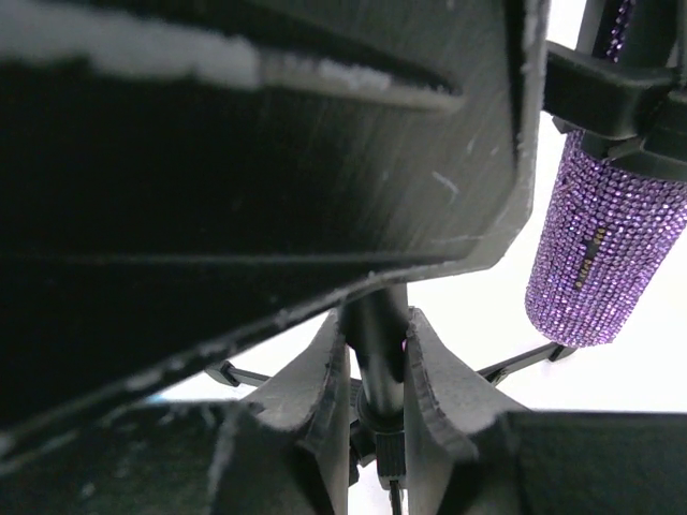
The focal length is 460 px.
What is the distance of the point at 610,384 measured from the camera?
21.9cm

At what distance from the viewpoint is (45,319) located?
0.034 metres

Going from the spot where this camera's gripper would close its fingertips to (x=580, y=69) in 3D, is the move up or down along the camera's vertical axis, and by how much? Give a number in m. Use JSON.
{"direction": "up", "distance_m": 0.046}

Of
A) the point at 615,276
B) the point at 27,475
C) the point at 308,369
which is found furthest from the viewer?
the point at 615,276

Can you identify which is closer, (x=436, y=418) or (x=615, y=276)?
(x=436, y=418)

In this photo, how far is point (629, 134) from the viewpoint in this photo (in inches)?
2.60

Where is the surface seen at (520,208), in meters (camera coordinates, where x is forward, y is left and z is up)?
(0.063, -0.025, 0.007)

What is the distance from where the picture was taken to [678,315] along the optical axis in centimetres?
23.7

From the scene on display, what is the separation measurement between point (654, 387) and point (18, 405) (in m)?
0.259

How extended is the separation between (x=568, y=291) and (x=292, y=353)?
0.563ft

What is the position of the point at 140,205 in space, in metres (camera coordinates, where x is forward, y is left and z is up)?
(0.035, 0.015, 0.004)

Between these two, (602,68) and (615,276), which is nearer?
(602,68)

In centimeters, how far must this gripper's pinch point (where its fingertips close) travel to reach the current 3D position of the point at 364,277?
9.6

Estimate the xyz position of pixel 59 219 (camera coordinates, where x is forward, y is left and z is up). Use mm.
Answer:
(32, 19, 3)

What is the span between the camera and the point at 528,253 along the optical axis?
0.287 meters

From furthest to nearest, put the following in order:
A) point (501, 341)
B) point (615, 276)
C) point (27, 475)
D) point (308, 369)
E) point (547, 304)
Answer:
point (501, 341) > point (547, 304) > point (615, 276) > point (308, 369) > point (27, 475)

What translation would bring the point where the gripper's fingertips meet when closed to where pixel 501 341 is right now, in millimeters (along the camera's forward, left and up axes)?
(99, -77, -28)

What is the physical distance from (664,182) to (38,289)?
111 millimetres

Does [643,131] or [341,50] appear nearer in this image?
[341,50]

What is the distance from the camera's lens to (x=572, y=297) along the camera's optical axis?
5.35 inches

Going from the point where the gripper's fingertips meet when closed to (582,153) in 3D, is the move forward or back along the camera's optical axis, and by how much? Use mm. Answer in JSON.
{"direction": "back", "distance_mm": 50}

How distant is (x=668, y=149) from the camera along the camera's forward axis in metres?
0.064

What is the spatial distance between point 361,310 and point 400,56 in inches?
2.93

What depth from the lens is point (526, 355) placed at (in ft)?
0.781

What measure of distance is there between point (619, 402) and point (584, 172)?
0.163 metres

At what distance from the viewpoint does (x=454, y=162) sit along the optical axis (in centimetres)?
5.0

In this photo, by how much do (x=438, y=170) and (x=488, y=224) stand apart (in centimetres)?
1.7
